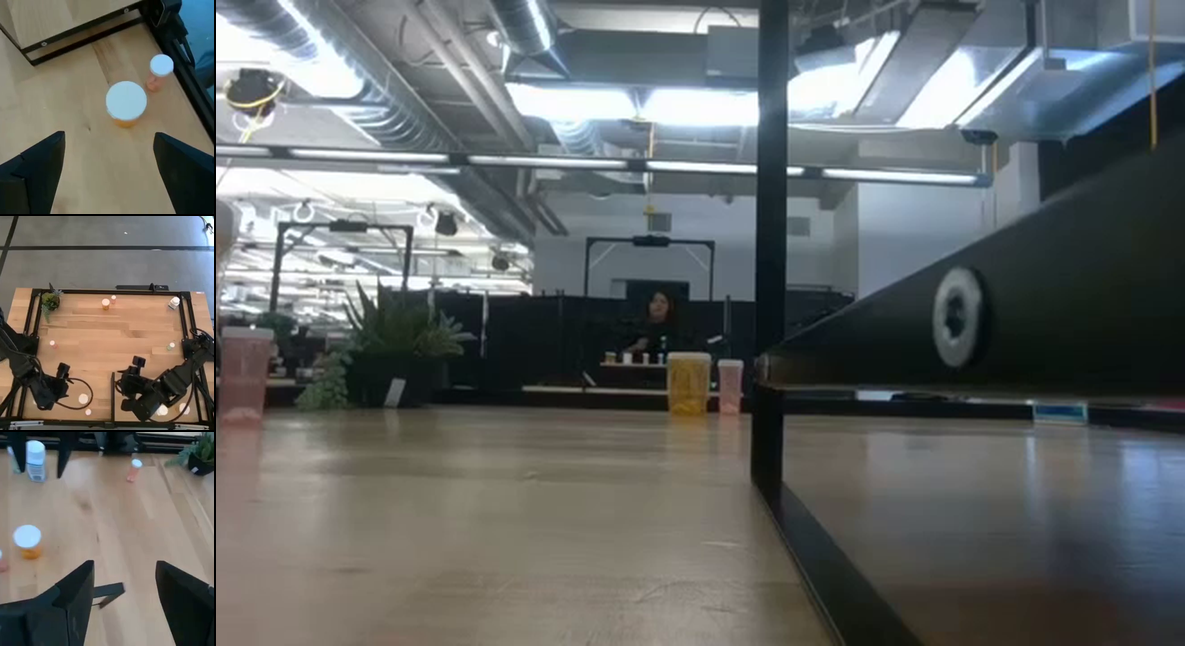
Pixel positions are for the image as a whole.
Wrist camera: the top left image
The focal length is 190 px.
Question: Is the gripper more to the left than the white cap located at (126,104) is? Return a boolean.
Answer: True

Question: How far is the white cap located at (126,104) from me, looking through this camera? I need it in millimetres. Digits only.
Answer: 211

